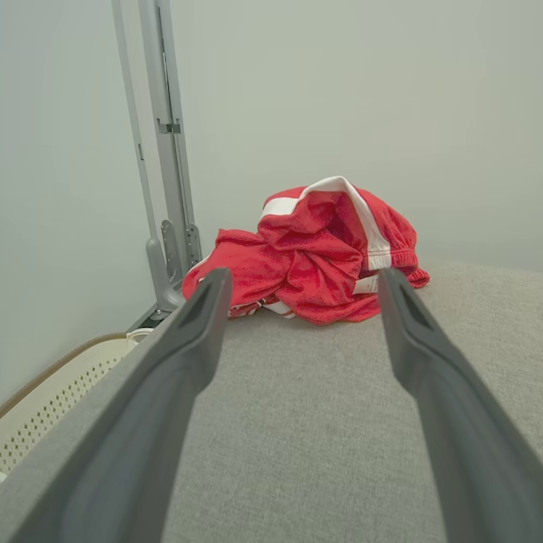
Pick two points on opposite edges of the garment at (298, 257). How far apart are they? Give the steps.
Real size: about 13.3 cm
Opposite edges: (279, 193), (318, 324)
Size in the image = sqrt((318 - 279)^2 + (324 - 193)^2) = 137 px
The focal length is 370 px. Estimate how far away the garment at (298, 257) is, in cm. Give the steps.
Distance from the camera = focal length * real size / size in the image = 370 * 13.3 / 137 = 35.9 cm
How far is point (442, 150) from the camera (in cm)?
71.2
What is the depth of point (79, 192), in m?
0.64
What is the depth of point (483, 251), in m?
0.76
